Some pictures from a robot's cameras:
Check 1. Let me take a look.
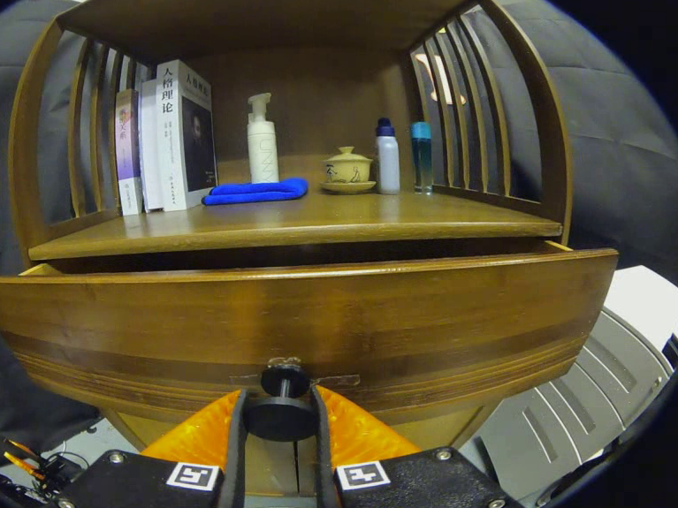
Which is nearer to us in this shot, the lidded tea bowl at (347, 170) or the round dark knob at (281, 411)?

round dark knob

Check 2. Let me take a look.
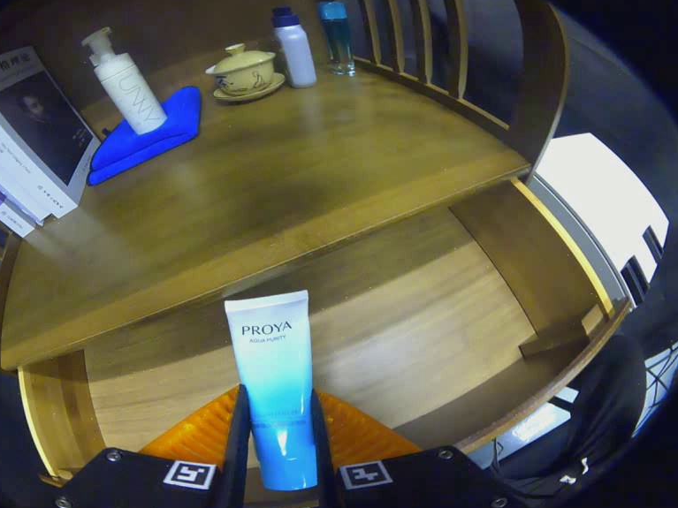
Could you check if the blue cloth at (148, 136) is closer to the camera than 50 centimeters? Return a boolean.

True

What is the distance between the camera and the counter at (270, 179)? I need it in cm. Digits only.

19.9

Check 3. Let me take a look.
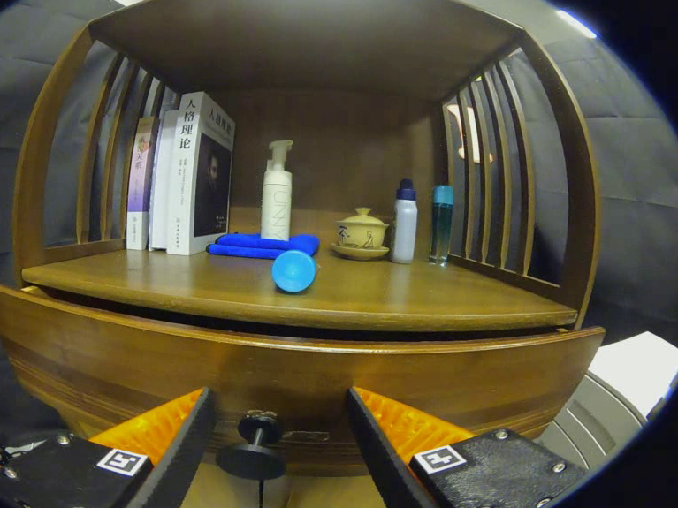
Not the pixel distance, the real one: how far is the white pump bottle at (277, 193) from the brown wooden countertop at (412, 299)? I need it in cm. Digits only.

27.6

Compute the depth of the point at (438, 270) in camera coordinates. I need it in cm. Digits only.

37.5

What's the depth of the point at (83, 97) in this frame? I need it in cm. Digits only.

55.2

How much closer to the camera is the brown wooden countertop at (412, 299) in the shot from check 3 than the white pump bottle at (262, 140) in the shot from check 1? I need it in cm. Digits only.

17.5

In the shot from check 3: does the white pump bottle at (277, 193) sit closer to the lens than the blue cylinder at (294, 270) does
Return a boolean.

False

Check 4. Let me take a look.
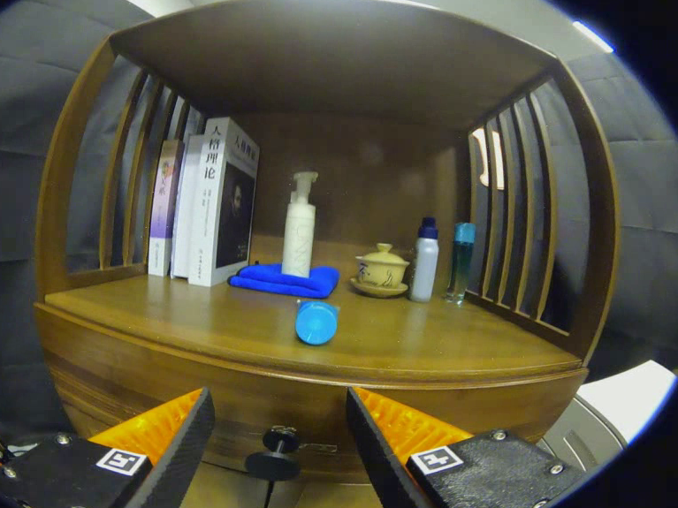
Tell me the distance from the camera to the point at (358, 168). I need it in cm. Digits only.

52.9

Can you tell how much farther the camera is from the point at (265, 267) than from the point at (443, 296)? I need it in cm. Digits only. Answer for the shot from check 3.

7.0

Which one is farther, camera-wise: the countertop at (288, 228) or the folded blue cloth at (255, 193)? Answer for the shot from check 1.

folded blue cloth

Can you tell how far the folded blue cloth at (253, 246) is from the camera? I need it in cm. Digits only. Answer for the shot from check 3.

36.6

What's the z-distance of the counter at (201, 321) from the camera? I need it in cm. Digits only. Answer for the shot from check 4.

22.0

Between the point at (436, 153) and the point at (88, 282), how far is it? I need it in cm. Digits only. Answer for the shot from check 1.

56.2

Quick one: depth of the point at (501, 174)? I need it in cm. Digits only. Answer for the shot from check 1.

30.7

